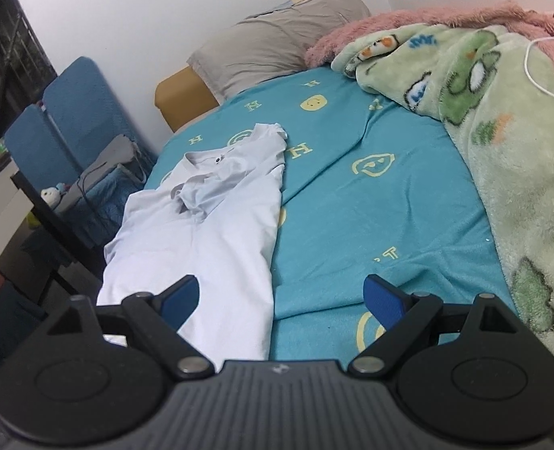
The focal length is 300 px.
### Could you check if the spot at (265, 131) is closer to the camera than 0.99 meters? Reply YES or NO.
YES

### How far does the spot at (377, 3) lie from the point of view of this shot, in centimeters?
approx. 98.1 centimeters

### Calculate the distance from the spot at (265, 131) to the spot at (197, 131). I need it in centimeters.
approx. 39.9 centimeters

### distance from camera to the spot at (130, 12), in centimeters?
approx. 91.7 centimeters

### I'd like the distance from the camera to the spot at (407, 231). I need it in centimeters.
approx. 34.3 centimeters

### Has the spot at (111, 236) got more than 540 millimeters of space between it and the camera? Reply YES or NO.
YES

